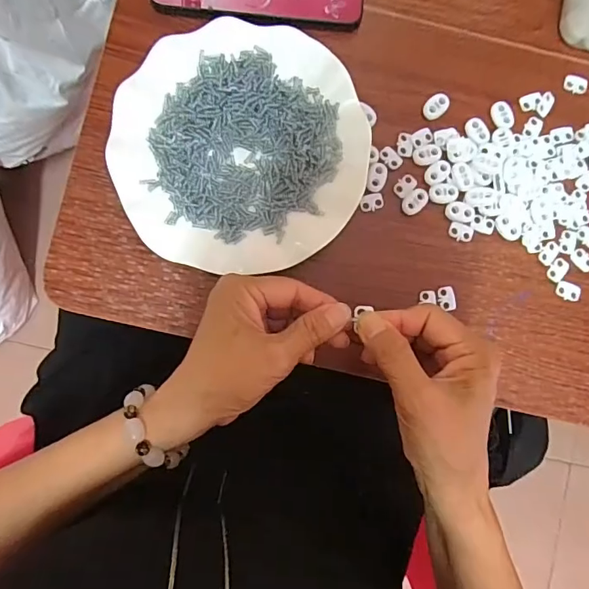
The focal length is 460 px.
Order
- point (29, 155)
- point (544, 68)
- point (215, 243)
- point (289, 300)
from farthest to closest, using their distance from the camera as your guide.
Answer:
point (29, 155)
point (544, 68)
point (215, 243)
point (289, 300)

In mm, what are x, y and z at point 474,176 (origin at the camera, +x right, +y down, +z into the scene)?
(140, -91, 357)

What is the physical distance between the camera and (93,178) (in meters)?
0.355

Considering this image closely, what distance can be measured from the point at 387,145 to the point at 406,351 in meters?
0.177

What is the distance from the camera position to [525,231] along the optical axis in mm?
361

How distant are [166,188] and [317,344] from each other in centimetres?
16.5

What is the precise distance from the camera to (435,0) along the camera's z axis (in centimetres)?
37.6

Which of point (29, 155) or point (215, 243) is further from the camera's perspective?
point (29, 155)

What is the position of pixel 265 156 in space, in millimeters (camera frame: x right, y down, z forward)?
(-22, -106, 351)

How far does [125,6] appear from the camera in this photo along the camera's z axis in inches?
14.35

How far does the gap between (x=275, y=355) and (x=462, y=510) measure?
0.141 metres

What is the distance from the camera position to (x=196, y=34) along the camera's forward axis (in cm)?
34.5

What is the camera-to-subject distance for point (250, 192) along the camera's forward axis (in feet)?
1.137

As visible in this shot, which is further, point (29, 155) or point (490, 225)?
point (29, 155)

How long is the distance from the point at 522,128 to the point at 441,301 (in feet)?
0.507

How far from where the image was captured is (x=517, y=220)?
0.359 metres

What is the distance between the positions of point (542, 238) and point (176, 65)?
1.025ft

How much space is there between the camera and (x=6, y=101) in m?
0.623

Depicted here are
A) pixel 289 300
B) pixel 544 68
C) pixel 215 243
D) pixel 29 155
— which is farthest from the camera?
pixel 29 155

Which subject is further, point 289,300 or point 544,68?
point 544,68

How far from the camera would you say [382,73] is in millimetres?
368

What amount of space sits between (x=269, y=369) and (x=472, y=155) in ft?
0.775

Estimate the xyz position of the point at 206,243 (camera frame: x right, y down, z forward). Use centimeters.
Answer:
(-6.4, -3.8, 33.6)
